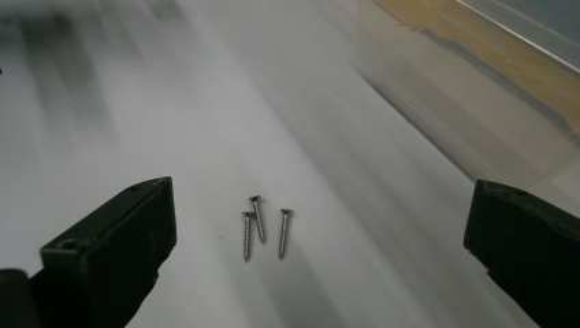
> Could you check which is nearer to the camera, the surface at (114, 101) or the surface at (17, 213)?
It looks like the surface at (17, 213) is nearer.
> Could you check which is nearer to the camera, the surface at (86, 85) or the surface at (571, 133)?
It looks like the surface at (571, 133) is nearer.
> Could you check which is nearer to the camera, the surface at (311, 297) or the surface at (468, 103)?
It looks like the surface at (311, 297) is nearer.
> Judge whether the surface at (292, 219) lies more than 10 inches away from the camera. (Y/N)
N
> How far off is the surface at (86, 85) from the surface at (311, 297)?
That's roughly 8.4 inches.
